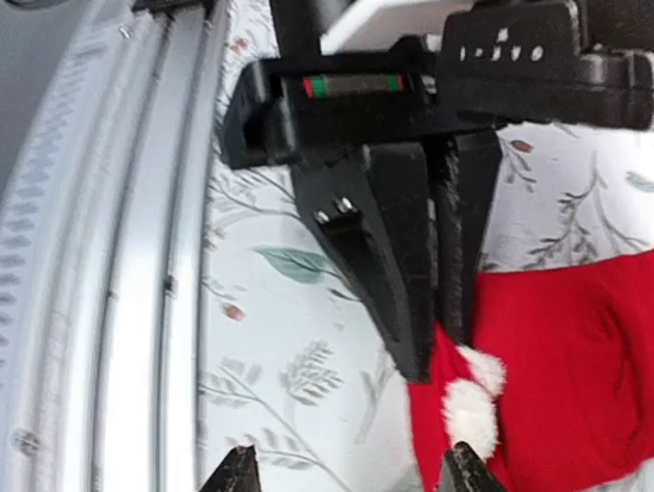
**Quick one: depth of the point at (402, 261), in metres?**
0.136 metres.

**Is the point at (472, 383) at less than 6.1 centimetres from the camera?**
Nope.

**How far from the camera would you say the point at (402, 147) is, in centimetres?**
12.8 centimetres.

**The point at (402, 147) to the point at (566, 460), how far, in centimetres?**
11.6 centimetres.

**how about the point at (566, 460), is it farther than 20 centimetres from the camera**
Nope.

